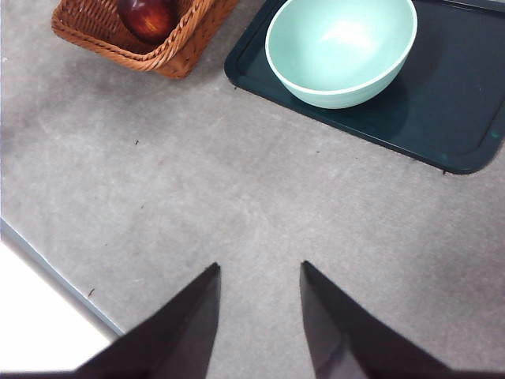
Of the two objects the teal bowl at (335, 51) and the red apple at (150, 19), the closer one to the fingertips is the teal bowl.
To reach the teal bowl at (335, 51), the dark tray at (439, 114) would have to move horizontally in the image, toward the left.
The answer for where the red apple at (150, 19) is vertically in the image relative to the dark tray at (439, 114) is up.
